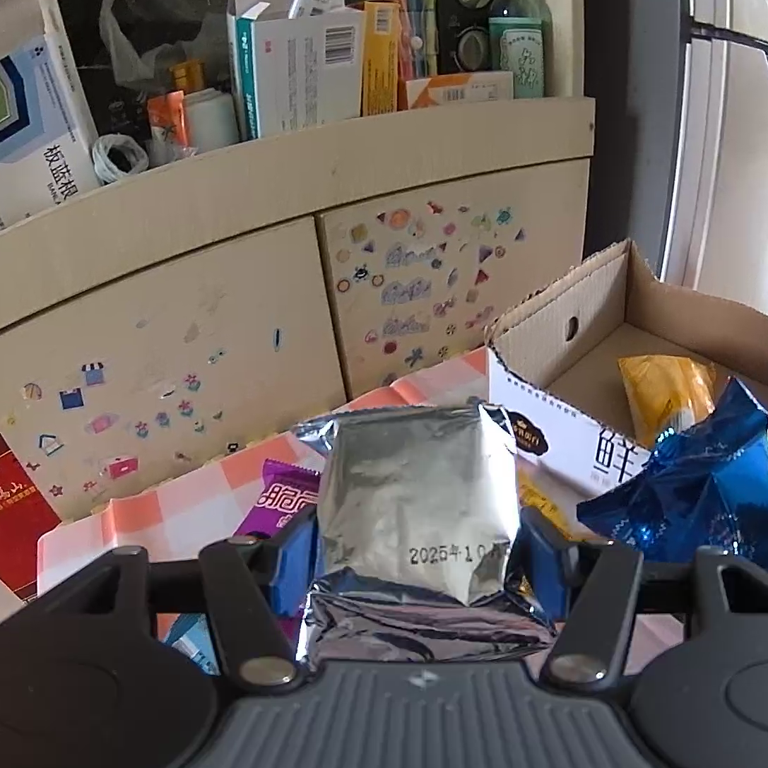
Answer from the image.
[request] Estimate how far the silver foil packet @ (419,505) lies from the cardboard box @ (556,349) in the physical scene.
(a) 10.5 inches
(b) 48.1 inches
(c) 22.5 inches
[reply] a
[request] will need to grip the silver foil packet @ (419,505), how wide is it
(a) 0.6 inches
(b) 1.4 inches
(c) 0.9 inches
(d) 2.1 inches
[reply] d
[request] Is it the yellow packet @ (670,391) or the silver foil packet @ (419,505) that's closer to the camera?
(a) the silver foil packet
(b) the yellow packet
[reply] a
